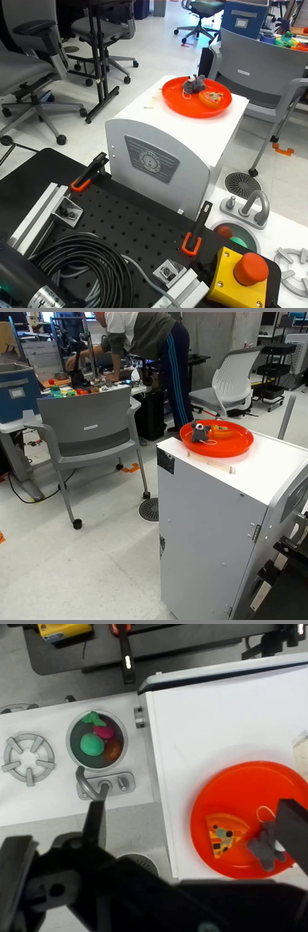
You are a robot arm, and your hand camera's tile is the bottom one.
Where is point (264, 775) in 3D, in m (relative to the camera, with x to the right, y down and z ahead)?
(0.160, -0.004, 0.467)

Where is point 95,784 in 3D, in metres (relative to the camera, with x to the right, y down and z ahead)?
(-0.163, 0.017, 0.856)

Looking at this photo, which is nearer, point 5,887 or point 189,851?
point 5,887

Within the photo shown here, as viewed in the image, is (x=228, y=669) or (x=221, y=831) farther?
(x=221, y=831)

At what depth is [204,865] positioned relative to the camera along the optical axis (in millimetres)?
497

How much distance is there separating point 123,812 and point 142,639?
94.6 cm

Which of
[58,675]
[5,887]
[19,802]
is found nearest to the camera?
[5,887]

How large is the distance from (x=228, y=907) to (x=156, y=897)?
0.021m

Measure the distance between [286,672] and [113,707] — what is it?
0.480 m

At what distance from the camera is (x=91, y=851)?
0.109 m

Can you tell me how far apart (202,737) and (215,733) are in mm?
20

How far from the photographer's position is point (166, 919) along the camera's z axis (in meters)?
0.072

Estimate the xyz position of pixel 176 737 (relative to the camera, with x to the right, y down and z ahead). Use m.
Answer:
(0.032, -0.059, 0.453)

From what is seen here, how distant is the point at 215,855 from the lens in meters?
0.480

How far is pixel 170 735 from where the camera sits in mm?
452

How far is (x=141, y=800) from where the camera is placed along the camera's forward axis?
0.882 metres

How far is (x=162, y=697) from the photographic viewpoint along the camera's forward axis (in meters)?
0.438

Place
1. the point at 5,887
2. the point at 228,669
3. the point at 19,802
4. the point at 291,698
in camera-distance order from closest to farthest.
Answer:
1. the point at 5,887
2. the point at 228,669
3. the point at 291,698
4. the point at 19,802

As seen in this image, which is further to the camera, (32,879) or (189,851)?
(189,851)

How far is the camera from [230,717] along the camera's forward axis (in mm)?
451

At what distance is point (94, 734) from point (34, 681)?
0.566 metres

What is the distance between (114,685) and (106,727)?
0.482 m

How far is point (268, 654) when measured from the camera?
585mm
